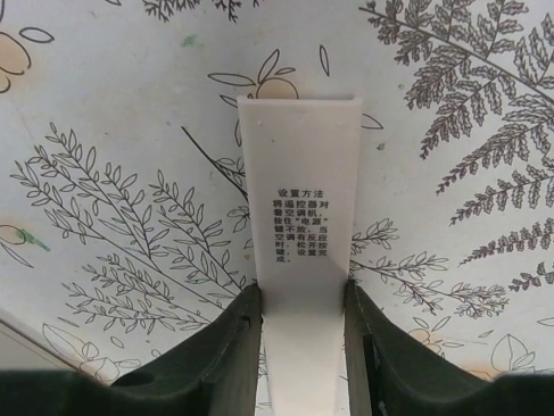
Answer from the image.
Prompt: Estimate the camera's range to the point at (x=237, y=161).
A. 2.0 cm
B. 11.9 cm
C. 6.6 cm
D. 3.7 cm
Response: B.

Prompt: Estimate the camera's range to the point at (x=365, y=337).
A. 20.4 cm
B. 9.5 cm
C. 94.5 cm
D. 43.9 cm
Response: B.

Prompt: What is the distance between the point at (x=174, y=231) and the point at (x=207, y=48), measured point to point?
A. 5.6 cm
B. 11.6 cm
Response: A.

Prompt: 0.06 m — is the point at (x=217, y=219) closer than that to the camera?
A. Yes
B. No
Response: B.

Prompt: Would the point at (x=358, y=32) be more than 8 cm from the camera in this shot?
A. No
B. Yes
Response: B.

